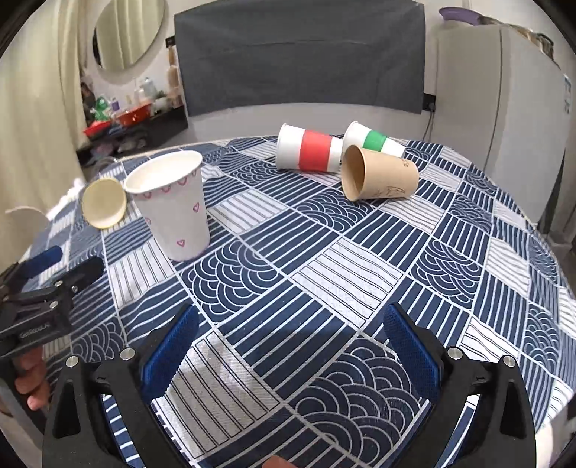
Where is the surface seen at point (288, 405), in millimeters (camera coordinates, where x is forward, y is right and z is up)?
(112, 1, -105)

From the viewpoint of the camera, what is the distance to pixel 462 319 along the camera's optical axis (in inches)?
5.53

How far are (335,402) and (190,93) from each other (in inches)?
49.81

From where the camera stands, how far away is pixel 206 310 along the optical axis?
0.554 feet

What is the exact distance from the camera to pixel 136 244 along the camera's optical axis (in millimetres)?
235

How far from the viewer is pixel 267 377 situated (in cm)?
12.7

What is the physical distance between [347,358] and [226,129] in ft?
3.77

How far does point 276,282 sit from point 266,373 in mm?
78

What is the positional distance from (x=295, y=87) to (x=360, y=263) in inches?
37.81

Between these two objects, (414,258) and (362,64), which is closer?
(414,258)

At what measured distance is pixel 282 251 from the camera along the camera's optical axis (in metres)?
0.22

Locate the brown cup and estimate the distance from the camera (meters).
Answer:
(378, 178), 0.235 meters

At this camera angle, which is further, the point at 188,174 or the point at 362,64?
the point at 362,64

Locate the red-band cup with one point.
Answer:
(311,150)

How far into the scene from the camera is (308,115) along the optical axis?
95.8 cm

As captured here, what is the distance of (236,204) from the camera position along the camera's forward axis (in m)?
0.28

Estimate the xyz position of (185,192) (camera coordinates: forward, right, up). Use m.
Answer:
(0.168, -0.082, 0.033)

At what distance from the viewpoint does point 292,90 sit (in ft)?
2.90

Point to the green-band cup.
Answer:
[374,143]

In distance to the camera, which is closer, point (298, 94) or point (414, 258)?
point (414, 258)
